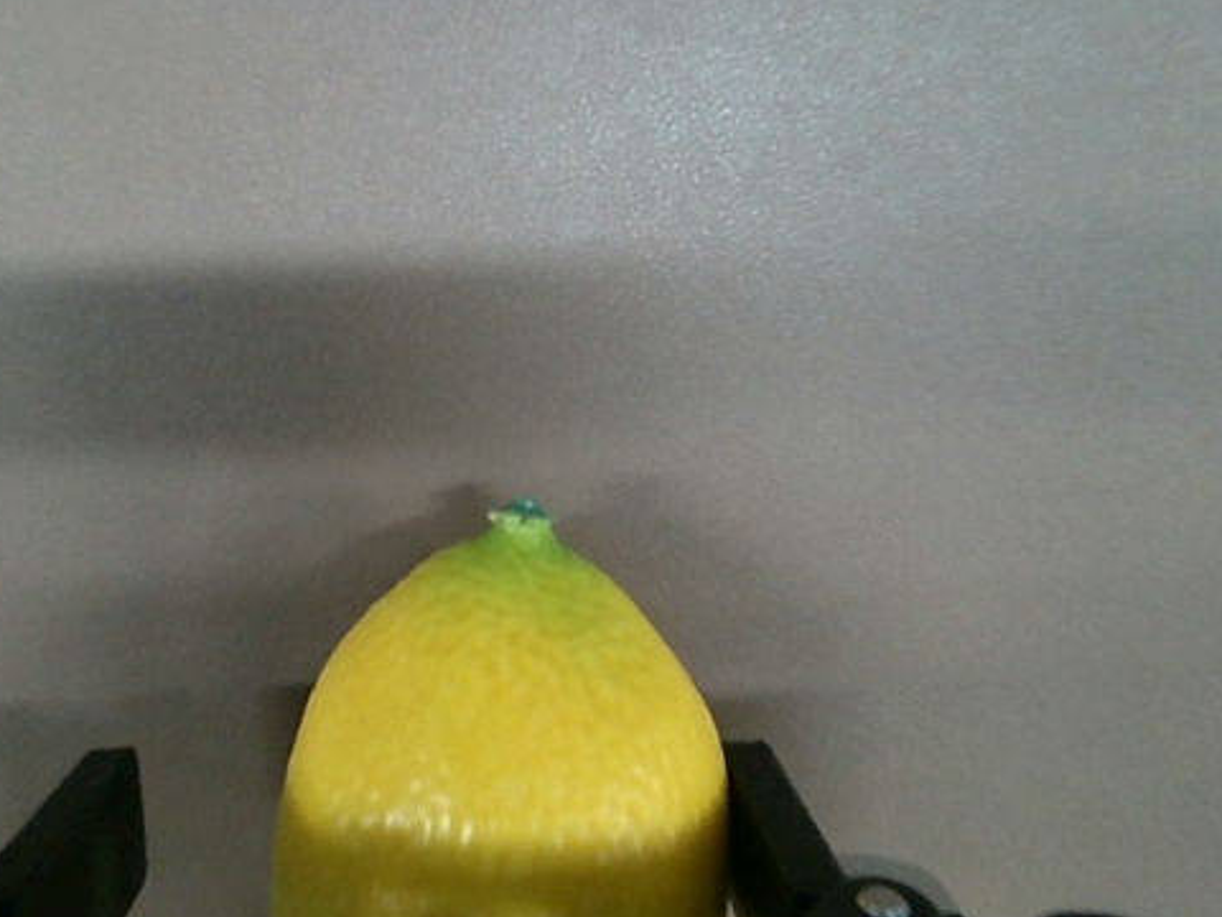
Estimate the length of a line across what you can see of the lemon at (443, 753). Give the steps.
Actual size ≈ 5.6 cm
Endpoints: (294, 753), (721, 753)
Size in pixels = 721 - 294 = 427 px
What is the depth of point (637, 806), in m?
0.116
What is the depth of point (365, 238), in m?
0.154
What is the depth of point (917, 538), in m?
0.162
